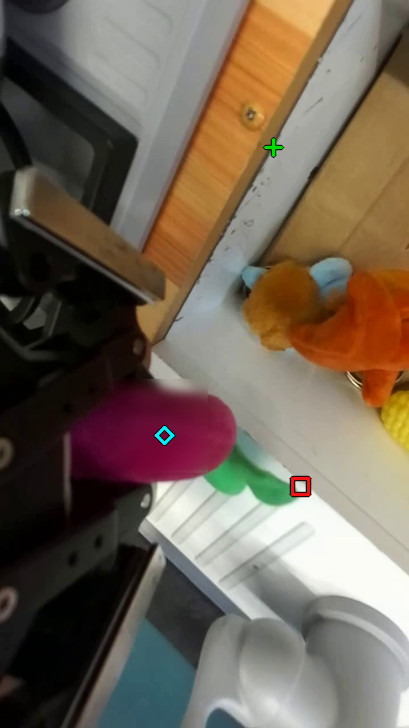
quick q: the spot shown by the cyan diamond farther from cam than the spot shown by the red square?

Nope.

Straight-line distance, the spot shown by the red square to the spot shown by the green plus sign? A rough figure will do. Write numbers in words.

Thirteen centimetres.

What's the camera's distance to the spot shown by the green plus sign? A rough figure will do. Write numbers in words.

Fourteen centimetres.

